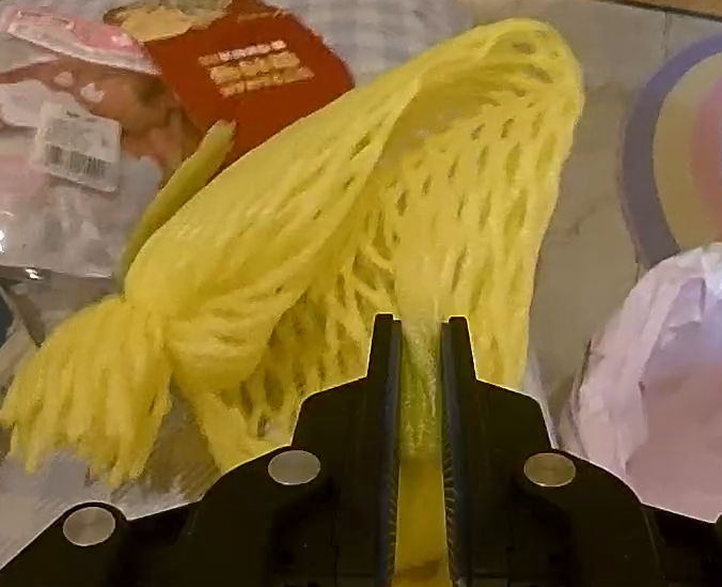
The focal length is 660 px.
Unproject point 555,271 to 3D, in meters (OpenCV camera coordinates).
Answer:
(0.232, -0.023, 0.763)

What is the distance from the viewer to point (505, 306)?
0.446 feet

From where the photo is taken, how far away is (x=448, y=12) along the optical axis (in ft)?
1.395

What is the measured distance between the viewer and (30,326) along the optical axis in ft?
0.704

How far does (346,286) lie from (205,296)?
32mm

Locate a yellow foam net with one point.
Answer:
[369, 200]

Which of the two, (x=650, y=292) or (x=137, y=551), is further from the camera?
(x=650, y=292)

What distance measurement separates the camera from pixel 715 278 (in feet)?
1.280

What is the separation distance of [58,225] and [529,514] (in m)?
0.187

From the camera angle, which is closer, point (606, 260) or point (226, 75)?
point (226, 75)

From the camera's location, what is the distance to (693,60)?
1.008 m

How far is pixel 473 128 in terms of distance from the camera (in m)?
0.150

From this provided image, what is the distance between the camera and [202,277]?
143mm

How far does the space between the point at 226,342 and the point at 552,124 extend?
0.093m

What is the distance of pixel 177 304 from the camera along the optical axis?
0.471ft

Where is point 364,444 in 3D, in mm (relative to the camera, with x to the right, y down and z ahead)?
(0, 21, 90)

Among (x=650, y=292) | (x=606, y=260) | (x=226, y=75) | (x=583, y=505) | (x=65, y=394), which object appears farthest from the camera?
(x=606, y=260)
